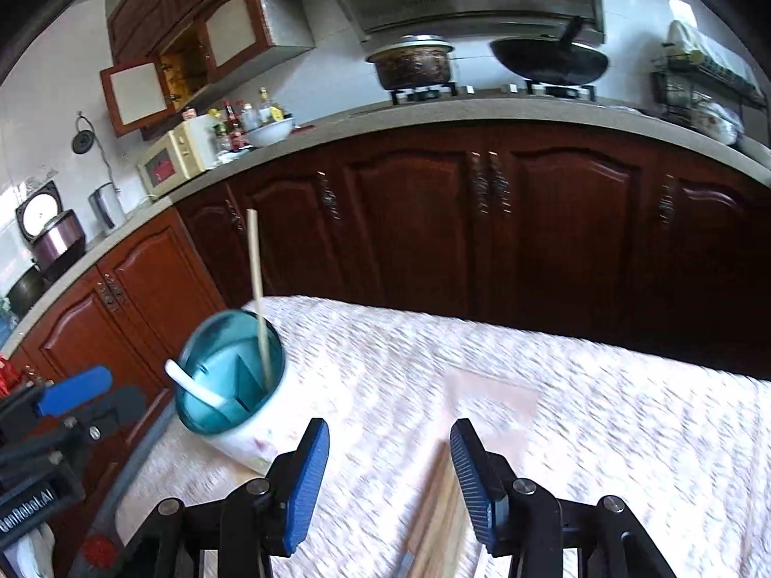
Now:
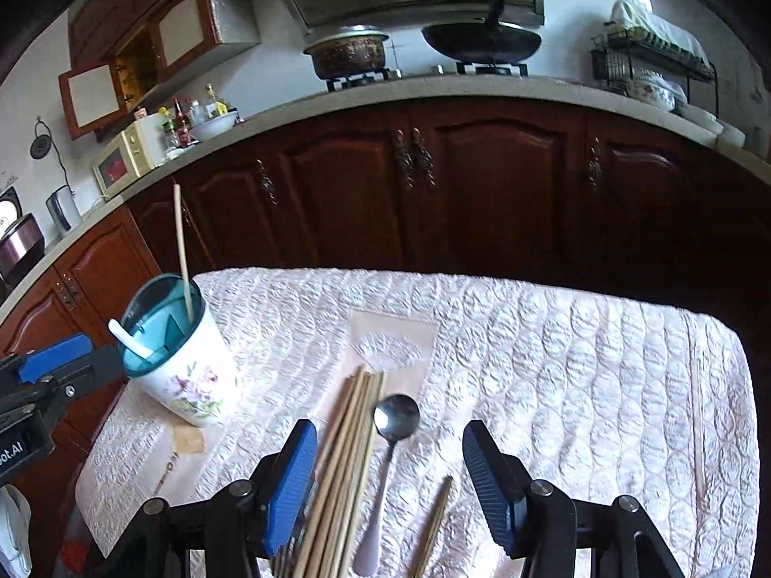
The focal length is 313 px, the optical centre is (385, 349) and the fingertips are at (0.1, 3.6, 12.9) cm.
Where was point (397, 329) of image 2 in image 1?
[497, 392]
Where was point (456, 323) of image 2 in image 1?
[558, 391]
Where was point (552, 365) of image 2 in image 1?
[643, 439]
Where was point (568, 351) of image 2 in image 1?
[659, 426]
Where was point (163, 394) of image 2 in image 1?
[231, 448]
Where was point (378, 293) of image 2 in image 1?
[479, 351]
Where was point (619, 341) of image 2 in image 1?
[702, 415]
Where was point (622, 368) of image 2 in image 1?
[700, 442]
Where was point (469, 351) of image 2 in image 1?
[568, 422]
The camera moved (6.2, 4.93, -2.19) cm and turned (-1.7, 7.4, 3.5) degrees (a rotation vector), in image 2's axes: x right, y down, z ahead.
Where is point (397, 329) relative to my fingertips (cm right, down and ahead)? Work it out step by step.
Match in image 1: (497, 392)
Lens distortion: too large to triangulate
Estimated depth: about 32.9 cm
Right of the camera = (x - centre x) * depth / focal length = (397 - 385) * 32.9 / 313 = 1.3 cm
Down from the camera = (y - centre y) * depth / focal length = (329 - 349) * 32.9 / 313 = -2.1 cm
Offset = (right, down, depth) - fingertips = (1.3, -2.1, 32.9) - (0.1, 3.6, 12.9) = (1.2, -5.7, 20.0) cm
Would the fingertips close on that exact spot? no
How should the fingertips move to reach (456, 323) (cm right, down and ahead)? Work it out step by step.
Match in image 1: (558, 391)
Lens distortion: too large to triangulate
Estimated depth: about 30.7 cm
Right of the camera = (x - centre x) * depth / focal length = (456 - 385) * 30.7 / 313 = 7.0 cm
Down from the camera = (y - centre y) * depth / focal length = (323 - 349) * 30.7 / 313 = -2.6 cm
Offset = (right, down, depth) - fingertips = (7.0, -2.6, 30.7) - (0.1, 3.6, 12.9) = (6.9, -6.2, 17.8) cm
Would the fingertips close on that exact spot? no
